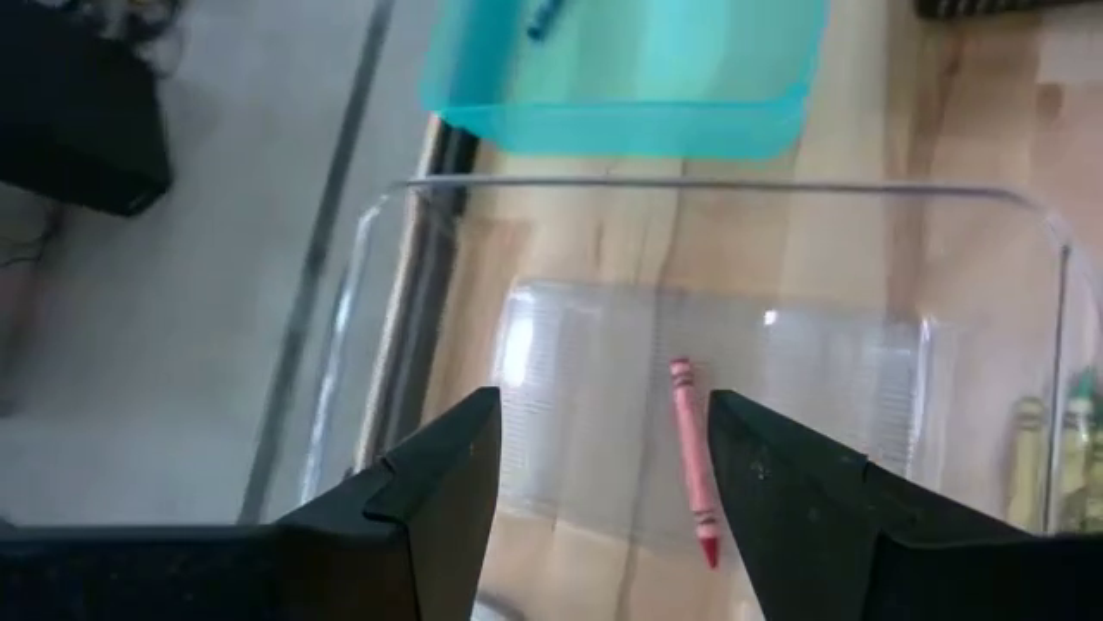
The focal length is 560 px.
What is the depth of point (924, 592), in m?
0.05
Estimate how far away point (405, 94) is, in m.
1.60
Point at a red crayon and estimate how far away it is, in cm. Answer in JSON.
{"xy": [691, 433], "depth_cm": 26.2}
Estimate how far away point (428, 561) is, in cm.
6.2
